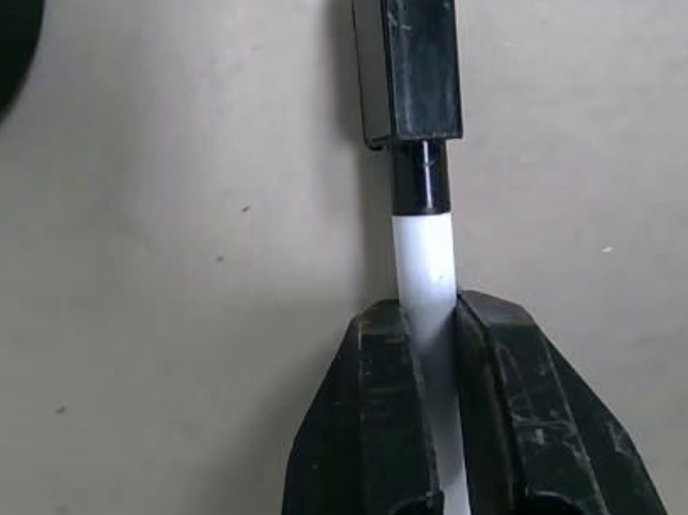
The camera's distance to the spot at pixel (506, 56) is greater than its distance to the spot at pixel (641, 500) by 4 cm.
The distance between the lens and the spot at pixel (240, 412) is 11 cm.
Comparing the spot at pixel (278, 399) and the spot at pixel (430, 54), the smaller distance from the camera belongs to the spot at pixel (430, 54).
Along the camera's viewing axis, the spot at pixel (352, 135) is 10 cm out.
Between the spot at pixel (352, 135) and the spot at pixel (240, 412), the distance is 5 cm.
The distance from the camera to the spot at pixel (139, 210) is 11 cm.
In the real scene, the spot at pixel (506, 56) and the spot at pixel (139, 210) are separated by 6 cm, point to point.
